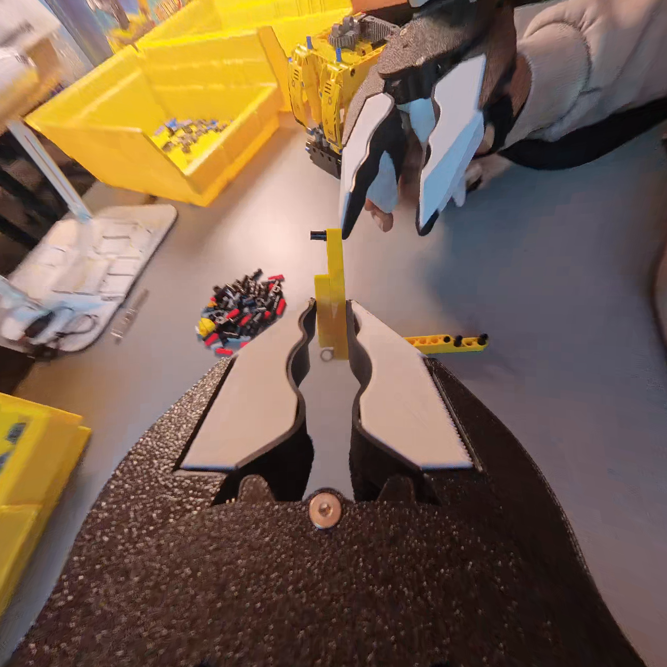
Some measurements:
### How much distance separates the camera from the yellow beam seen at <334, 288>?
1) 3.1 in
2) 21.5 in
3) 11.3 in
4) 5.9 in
4)

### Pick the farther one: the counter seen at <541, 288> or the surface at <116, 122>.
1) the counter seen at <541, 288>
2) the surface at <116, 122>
2)

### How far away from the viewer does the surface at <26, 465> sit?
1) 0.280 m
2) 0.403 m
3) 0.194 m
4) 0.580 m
3)

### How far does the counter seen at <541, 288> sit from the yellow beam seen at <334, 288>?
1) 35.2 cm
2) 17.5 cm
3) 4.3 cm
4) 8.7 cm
2)

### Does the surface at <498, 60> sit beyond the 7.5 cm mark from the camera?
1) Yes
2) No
1)

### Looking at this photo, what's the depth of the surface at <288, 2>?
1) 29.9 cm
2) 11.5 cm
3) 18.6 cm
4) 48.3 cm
4)

